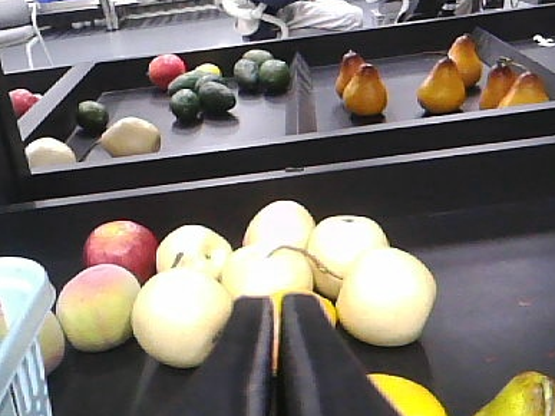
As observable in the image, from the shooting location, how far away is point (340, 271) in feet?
2.10

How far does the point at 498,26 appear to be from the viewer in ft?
5.08

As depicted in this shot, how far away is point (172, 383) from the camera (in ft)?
1.97

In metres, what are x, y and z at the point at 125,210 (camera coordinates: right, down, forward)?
(-0.175, 0.003, 0.815)

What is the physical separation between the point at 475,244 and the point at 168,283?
1.108 feet

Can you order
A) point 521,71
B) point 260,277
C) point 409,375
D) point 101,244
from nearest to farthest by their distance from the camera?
1. point 409,375
2. point 260,277
3. point 101,244
4. point 521,71

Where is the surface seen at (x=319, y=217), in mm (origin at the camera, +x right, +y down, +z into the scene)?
(48, 11, 830)

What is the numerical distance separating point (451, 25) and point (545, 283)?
100.9 cm

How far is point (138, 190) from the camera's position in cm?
82.7

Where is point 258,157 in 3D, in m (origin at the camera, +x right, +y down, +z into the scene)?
(-0.025, -0.065, 0.910)

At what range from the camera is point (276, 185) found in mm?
811

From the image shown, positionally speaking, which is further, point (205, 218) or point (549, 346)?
point (205, 218)

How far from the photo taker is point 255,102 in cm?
136.5

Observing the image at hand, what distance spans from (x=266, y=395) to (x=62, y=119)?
4.140ft

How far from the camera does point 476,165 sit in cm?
81.2

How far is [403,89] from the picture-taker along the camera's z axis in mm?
1317

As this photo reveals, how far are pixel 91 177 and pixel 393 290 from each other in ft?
1.58

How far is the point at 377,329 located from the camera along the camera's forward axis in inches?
22.76

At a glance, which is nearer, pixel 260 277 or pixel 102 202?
pixel 260 277

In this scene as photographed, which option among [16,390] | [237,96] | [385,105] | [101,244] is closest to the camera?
[16,390]

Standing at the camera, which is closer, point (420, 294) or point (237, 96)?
point (420, 294)

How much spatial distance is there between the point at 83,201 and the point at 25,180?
125 millimetres

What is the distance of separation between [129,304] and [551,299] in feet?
1.24
